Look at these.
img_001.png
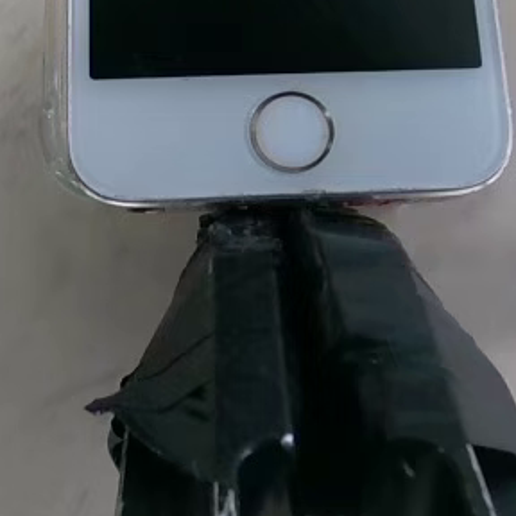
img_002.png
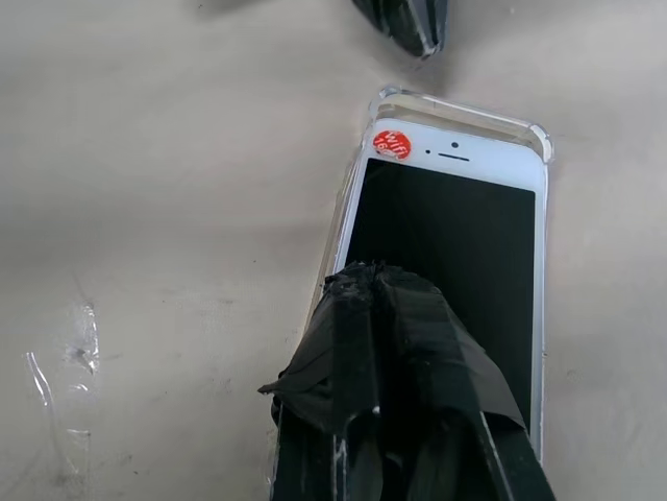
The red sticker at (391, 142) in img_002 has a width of 0.011 m.
